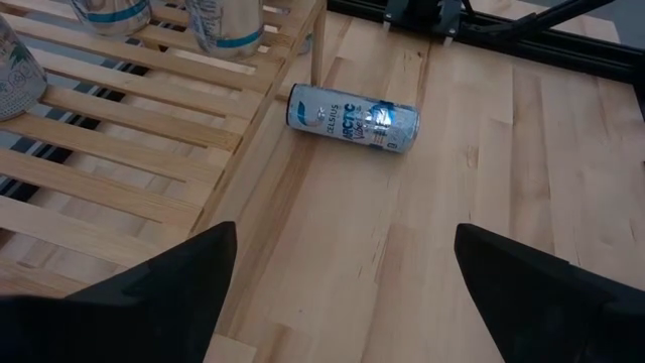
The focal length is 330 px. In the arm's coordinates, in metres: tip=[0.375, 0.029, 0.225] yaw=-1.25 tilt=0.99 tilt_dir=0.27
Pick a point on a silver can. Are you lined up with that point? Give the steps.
Silver can: at (113, 16)
Going straight down, the gripper lands at: (318, 355)
Error right in the picture ≈ -0.162 m
Error up in the picture ≈ 0.185 m
Picture right, in the arm's axes = (cos(yaw), sin(yaw)) = (cos(-1.25), sin(-1.25)) = (0.315, -0.949)
Picture up, in the arm's axes = (-sin(yaw), cos(yaw)) = (0.949, 0.315)
Move = error right × picture right + error up × picture up = -0.162 × (0.315, -0.949) + 0.185 × (0.949, 0.315) = (0.125, 0.212) m
Target = tip + move = (0.375, 0.029) + (0.125, 0.212) = (0.500, 0.241) m
Distance to move = √(0.125² + 0.212²) = 0.246 m
Lined up (within 0.02 m)? 0.246 ≥ 0.02, so no
